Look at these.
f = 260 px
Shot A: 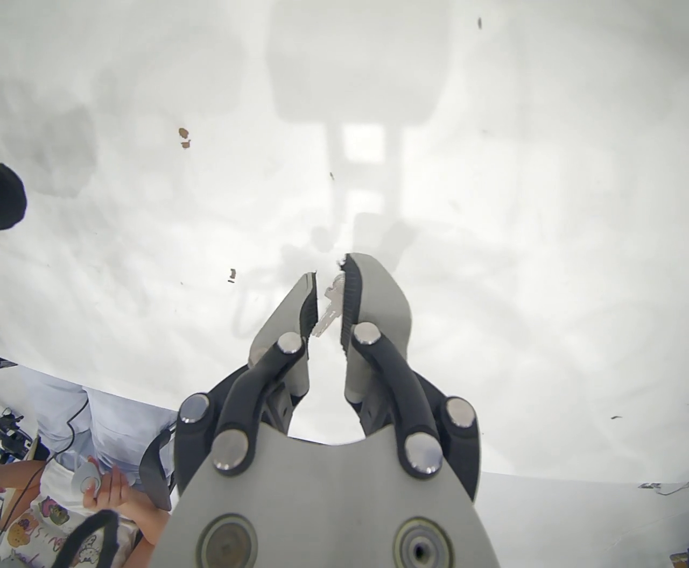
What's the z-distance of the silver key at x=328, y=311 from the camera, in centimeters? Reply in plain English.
From the look of it, the silver key at x=328, y=311 is 17 cm from the camera.
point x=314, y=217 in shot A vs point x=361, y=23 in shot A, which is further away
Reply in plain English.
Out of point x=314, y=217 in shot A and point x=361, y=23 in shot A, the one further from the camera is point x=314, y=217 in shot A.
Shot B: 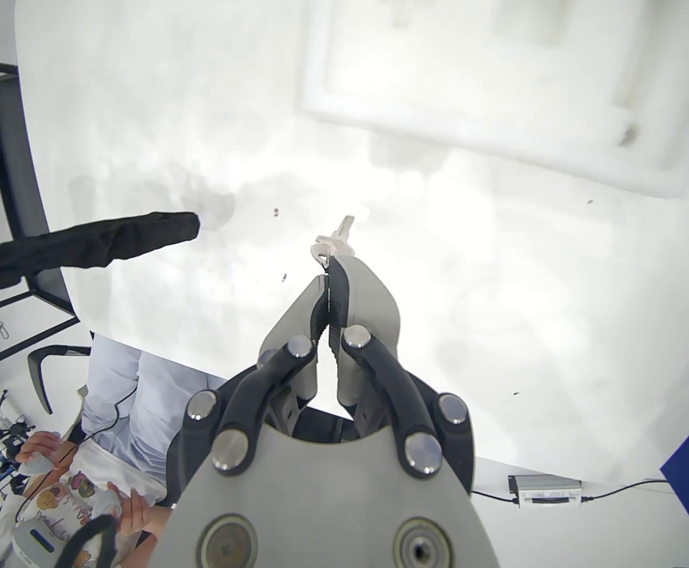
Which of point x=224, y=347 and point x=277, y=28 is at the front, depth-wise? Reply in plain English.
Measured from the camera, the closer of point x=224, y=347 and point x=277, y=28 is point x=277, y=28.
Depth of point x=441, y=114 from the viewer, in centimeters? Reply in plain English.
The z-distance from the camera to point x=441, y=114 is 19 cm.
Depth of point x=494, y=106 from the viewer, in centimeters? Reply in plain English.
Point x=494, y=106 has a depth from the camera of 18 cm.
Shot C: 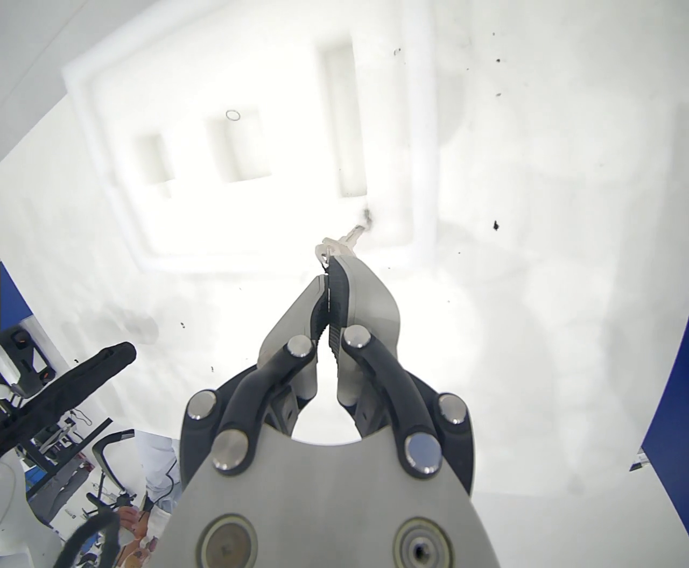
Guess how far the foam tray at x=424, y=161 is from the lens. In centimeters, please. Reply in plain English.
From where the picture was taken, the foam tray at x=424, y=161 is about 17 cm away.
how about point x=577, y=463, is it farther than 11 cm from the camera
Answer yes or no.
Yes.
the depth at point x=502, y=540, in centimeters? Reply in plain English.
Measured from the camera, point x=502, y=540 is 36 cm away.
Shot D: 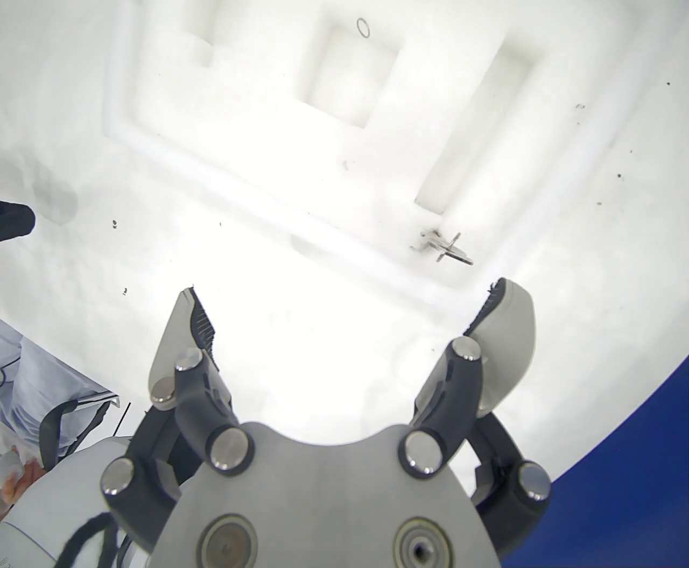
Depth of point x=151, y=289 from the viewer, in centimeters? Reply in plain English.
The estimated depth of point x=151, y=289 from the camera is 29 cm.
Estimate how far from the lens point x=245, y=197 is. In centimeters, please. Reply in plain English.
The camera is separated from point x=245, y=197 by 18 cm.
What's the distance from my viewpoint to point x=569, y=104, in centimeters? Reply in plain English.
Point x=569, y=104 sits 13 cm from the camera.
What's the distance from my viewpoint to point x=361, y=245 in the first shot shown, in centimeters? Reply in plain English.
The scene depth at point x=361, y=245 in the first shot shown is 14 cm.
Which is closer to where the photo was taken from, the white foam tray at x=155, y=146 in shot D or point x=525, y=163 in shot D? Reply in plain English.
Of the white foam tray at x=155, y=146 in shot D and point x=525, y=163 in shot D, the shallower in depth is point x=525, y=163 in shot D.
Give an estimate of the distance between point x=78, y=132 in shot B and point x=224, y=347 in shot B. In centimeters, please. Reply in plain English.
A string stretched from point x=78, y=132 in shot B to point x=224, y=347 in shot B would measure 39 cm.
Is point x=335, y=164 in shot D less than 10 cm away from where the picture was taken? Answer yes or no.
No.
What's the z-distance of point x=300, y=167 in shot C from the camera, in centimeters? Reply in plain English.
The camera sees point x=300, y=167 in shot C at a depth of 19 cm.
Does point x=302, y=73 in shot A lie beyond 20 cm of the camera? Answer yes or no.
No.
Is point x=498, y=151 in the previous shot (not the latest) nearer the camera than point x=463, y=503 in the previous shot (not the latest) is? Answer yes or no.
No.
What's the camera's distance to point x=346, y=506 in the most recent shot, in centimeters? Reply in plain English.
From where the picture was taken, point x=346, y=506 in the most recent shot is about 5 cm away.
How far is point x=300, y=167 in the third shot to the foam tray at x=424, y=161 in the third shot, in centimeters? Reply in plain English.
Between point x=300, y=167 in the third shot and the foam tray at x=424, y=161 in the third shot, the distance is 9 cm.
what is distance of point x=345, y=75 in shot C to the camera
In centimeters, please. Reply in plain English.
The distance from the camera to point x=345, y=75 in shot C is 16 cm.
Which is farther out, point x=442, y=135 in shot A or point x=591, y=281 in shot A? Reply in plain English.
Of point x=442, y=135 in shot A and point x=591, y=281 in shot A, the more distant from the viewpoint is point x=591, y=281 in shot A.
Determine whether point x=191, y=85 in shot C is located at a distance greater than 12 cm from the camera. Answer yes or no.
Yes.
